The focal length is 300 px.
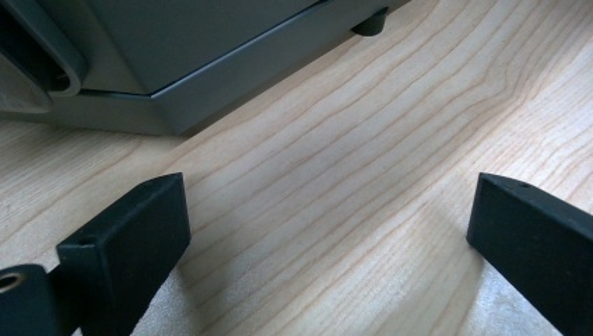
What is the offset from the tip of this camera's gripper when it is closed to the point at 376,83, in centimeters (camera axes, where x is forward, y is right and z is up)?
(1.0, 2.2, 4.1)

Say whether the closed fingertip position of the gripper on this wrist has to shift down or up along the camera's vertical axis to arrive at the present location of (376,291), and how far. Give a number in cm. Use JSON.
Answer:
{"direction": "down", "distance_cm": 2.9}

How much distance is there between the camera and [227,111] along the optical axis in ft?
0.379

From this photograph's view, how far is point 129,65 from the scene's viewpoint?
0.071m

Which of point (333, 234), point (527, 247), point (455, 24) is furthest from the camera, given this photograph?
point (455, 24)

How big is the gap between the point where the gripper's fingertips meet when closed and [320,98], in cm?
3.4

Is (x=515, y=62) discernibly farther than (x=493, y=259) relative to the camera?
Yes

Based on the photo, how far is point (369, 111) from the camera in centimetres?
11.6

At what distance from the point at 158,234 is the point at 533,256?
8.3 centimetres

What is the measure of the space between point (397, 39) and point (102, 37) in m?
0.115

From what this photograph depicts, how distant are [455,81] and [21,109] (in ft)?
0.475

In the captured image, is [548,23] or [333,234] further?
[548,23]

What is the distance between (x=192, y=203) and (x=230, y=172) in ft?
0.052

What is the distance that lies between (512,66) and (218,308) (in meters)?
0.146

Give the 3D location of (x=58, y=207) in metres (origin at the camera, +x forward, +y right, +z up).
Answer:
(0.098, -0.078, -0.013)

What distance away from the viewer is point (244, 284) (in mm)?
88

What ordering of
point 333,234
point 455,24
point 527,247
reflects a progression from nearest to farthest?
1. point 527,247
2. point 333,234
3. point 455,24

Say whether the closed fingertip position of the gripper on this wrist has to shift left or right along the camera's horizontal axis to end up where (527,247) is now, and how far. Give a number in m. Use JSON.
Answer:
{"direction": "right", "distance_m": 0.040}

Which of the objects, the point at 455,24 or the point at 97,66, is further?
the point at 455,24

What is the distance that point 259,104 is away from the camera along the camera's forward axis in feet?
0.386

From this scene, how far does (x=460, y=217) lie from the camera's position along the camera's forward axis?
97 mm

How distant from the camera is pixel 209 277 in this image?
8.9 cm

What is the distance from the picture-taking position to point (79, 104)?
0.089m

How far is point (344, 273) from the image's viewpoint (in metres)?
0.089

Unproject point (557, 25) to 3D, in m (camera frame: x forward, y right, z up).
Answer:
(0.138, 0.121, 0.065)

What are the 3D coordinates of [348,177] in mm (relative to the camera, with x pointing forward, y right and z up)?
(104, 18, -3)

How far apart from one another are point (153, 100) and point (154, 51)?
0.044 feet
